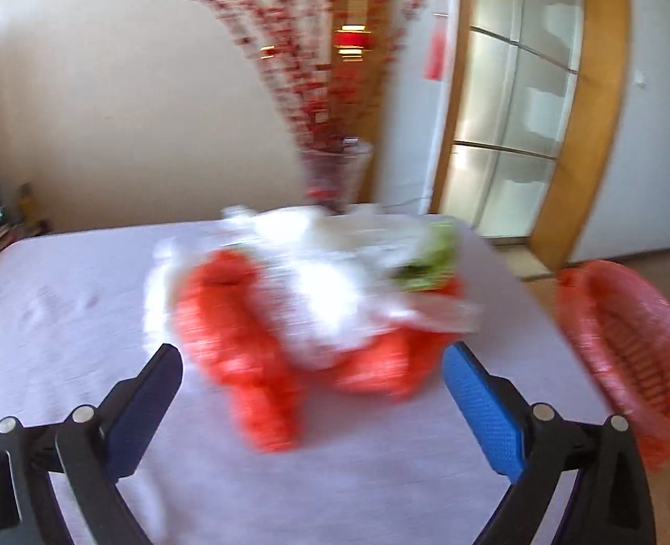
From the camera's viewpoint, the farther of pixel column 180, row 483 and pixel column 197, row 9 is pixel column 197, row 9.
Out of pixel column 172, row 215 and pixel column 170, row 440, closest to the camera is pixel column 170, row 440.
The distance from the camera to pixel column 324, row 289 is 18.3 cm.
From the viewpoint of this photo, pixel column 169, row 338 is 19.3 cm away.
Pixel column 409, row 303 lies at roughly 18.8 cm from the camera.
